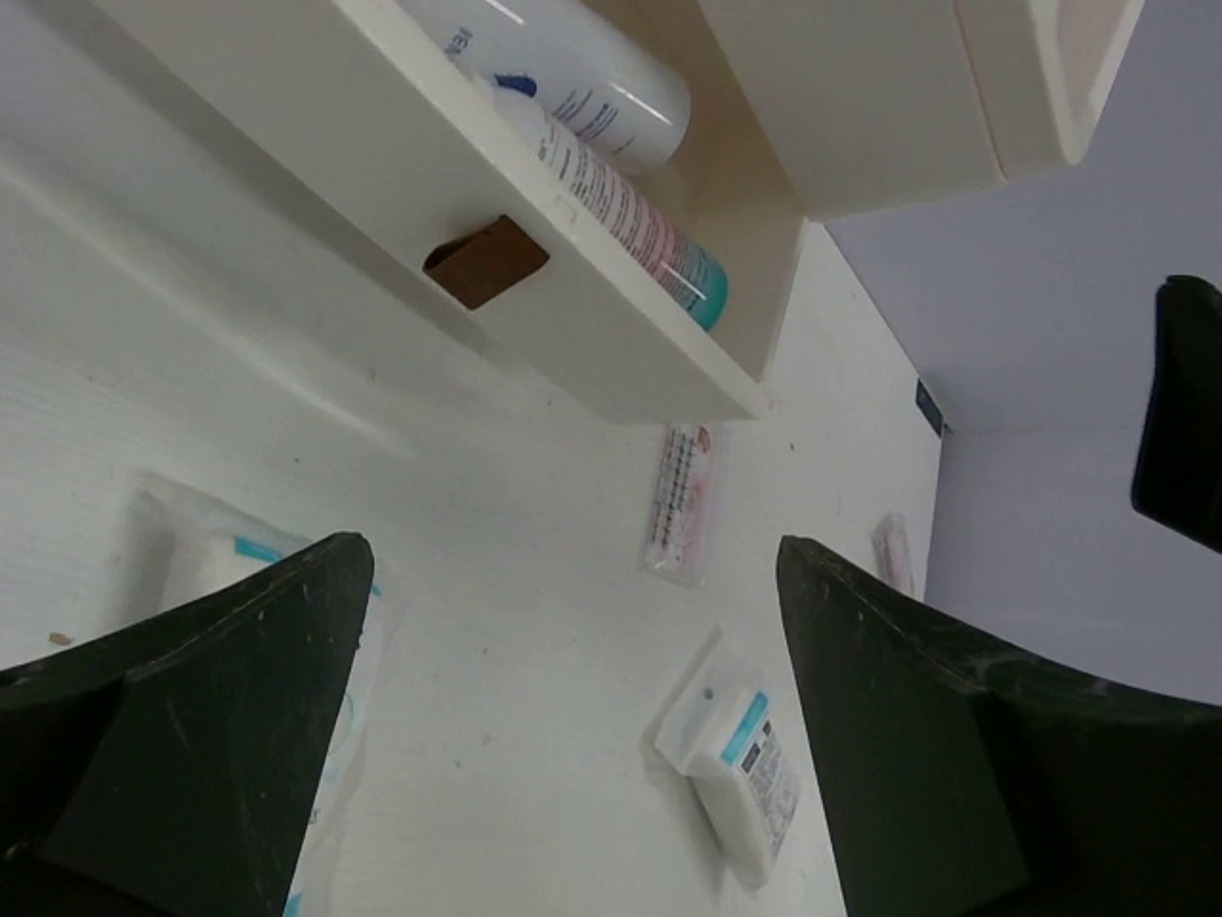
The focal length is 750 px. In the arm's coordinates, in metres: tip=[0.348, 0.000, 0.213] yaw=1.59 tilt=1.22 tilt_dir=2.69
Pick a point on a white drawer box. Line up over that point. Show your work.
White drawer box: pixel (337, 85)
Where the gripper would land: (202, 547)
Error right in the picture: about -0.017 m, after correcting for the viewing angle (in raw pixels, the point is right of the landing spot)
Error up in the picture: about 0.118 m
Picture right, in the arm's axes = (cos(yaw), sin(yaw)) = (cos(1.59), sin(1.59)) = (-0.019, 1.000)
Picture up, in the arm's axes = (-sin(yaw), cos(yaw)) = (-1.000, -0.019)
Move = error right * picture right + error up * picture up = -0.017 * (-0.019, 1.000) + 0.118 * (-1.000, -0.019) = (-0.118, -0.019) m
Target = tip + move = (0.348, 0.000) + (-0.118, -0.019) = (0.230, -0.019) m
Distance to move = sqrt((-0.118)^2 + (-0.019)^2) = 0.120 m
Lined up before moving (within 0.02 m)? 0.120 >= 0.02, so no
